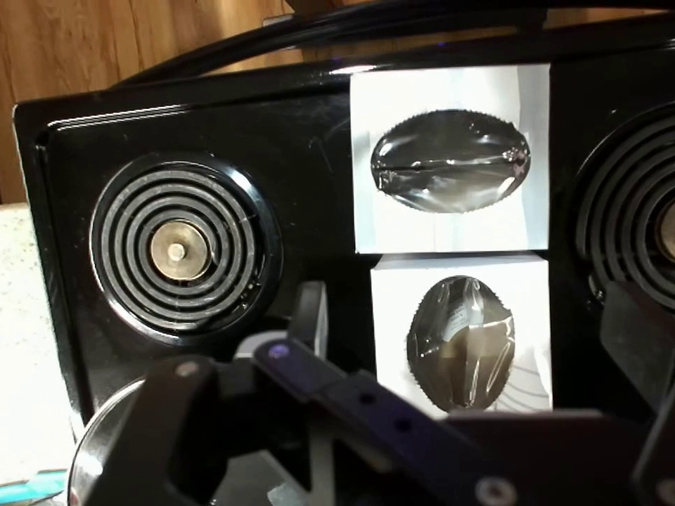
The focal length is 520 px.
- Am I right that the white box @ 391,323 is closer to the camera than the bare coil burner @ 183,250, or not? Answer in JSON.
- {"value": true}
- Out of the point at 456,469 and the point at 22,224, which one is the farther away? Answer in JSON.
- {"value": "point at 22,224"}
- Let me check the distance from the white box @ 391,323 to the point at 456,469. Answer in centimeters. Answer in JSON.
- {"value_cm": 26.3}
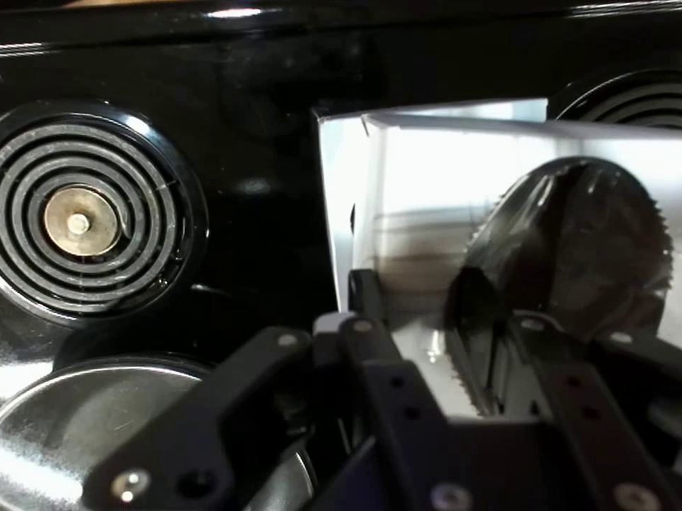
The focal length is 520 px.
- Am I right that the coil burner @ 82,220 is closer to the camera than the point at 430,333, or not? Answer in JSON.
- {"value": false}
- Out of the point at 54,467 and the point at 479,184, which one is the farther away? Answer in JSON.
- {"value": "point at 54,467"}
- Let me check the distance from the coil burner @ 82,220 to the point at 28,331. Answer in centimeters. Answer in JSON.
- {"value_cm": 11.6}
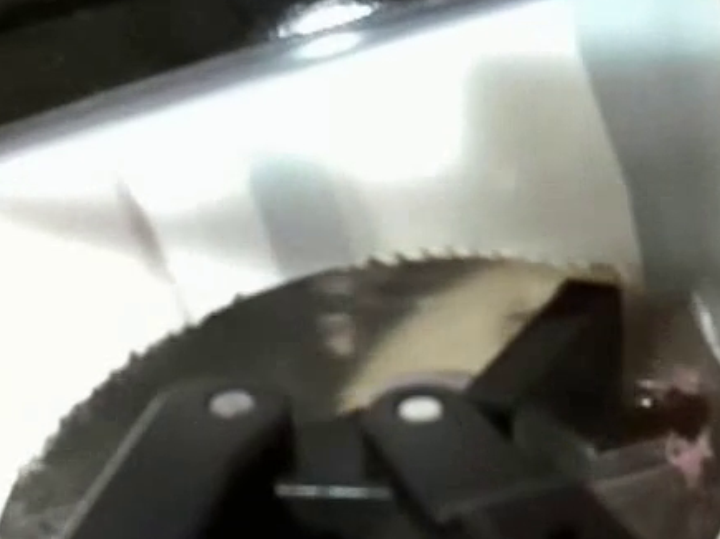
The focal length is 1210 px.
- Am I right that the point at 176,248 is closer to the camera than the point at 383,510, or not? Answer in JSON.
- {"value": false}
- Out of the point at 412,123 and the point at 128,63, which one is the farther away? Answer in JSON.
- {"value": "point at 128,63"}
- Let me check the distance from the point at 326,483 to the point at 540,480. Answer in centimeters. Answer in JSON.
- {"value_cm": 2.5}
